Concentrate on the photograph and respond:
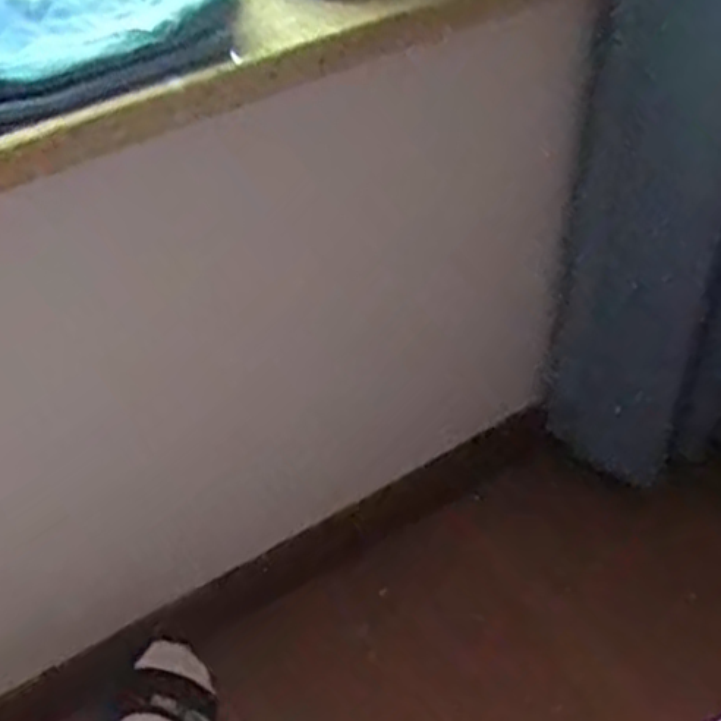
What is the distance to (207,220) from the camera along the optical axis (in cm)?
91.1

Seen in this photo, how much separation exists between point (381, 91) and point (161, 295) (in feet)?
0.897

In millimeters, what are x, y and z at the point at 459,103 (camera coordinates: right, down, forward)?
(93, -243, 975)

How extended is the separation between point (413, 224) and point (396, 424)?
0.915ft

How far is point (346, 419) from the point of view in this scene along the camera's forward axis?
1.210 metres

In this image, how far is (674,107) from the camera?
1043 mm

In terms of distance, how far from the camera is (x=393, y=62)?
0.885 metres

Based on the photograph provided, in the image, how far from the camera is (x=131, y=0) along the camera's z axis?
0.807 metres

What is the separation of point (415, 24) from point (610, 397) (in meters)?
0.579

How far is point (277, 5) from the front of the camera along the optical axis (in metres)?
0.847

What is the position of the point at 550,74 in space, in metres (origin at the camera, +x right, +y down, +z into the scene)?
(0.184, -0.277, 1.001)

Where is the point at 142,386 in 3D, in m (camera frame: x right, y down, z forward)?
(-0.216, 0.026, 1.020)

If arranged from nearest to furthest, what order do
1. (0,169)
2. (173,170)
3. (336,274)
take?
(0,169) < (173,170) < (336,274)

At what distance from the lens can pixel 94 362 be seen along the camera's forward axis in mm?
959

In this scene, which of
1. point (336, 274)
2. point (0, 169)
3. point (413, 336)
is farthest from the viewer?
point (413, 336)

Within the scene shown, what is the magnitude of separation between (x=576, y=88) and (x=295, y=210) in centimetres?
31.0

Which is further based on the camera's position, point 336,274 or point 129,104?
point 336,274

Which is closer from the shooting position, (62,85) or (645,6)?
(62,85)

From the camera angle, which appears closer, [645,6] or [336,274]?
[645,6]

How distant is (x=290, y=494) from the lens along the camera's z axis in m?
1.222

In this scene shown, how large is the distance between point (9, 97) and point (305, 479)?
0.634 metres

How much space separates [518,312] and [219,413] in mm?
369

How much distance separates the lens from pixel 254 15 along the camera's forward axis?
82.9 centimetres
